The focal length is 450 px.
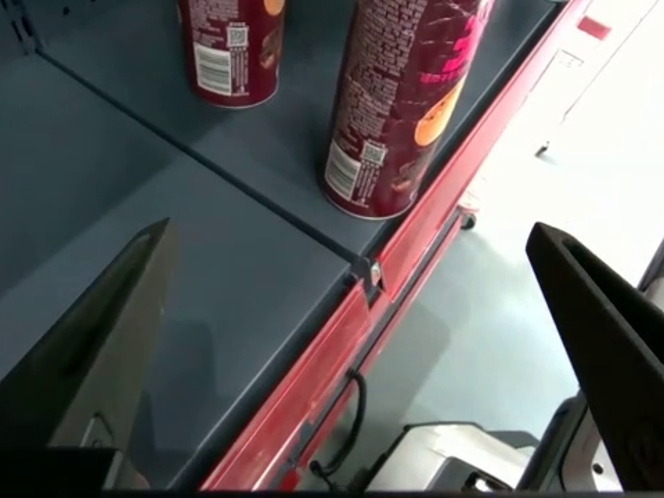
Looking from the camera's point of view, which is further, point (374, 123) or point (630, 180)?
point (630, 180)

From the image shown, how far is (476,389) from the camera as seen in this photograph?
120.6cm

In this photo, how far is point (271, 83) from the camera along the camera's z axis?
331 mm

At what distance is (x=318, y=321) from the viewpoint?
25.6 centimetres

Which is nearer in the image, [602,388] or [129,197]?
[602,388]

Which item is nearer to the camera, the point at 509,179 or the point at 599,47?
the point at 599,47

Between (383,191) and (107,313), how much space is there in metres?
0.203

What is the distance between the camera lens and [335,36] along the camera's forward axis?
0.394m

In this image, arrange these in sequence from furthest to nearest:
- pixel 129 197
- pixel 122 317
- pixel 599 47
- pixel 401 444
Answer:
pixel 599 47 → pixel 401 444 → pixel 129 197 → pixel 122 317

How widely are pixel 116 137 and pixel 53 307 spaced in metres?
0.123

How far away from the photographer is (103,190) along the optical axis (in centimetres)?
27.5

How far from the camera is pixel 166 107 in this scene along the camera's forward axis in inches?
12.59

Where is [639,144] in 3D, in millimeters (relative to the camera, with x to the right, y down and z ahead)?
(1181, -400, 1784)

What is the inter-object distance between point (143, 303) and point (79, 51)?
0.316 meters

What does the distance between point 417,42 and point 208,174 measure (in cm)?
15.8

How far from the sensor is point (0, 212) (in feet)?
0.841

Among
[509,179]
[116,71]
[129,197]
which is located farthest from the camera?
[509,179]

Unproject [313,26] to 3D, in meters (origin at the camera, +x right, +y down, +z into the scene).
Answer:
(-0.016, -0.191, 0.398)

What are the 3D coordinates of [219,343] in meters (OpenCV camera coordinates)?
(-0.059, 0.050, 0.235)

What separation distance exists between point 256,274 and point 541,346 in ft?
4.069

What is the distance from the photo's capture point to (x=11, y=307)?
22.9 cm

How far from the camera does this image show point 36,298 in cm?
23.4

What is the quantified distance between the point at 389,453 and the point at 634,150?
1.553m
